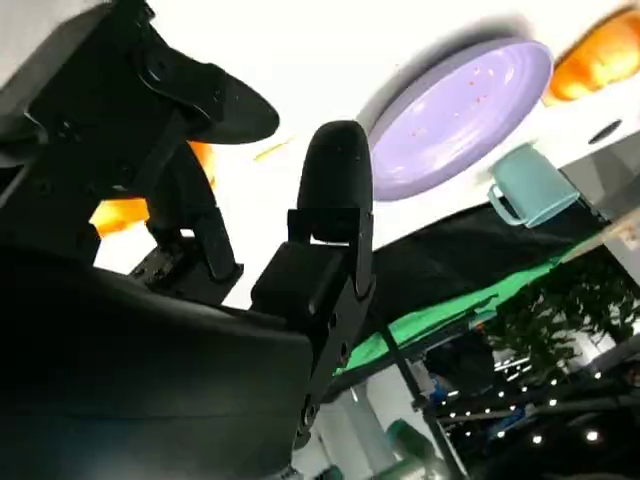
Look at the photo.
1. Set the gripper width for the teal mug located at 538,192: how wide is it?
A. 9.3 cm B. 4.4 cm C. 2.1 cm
A.
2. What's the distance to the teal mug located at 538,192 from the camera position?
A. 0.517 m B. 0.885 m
A.
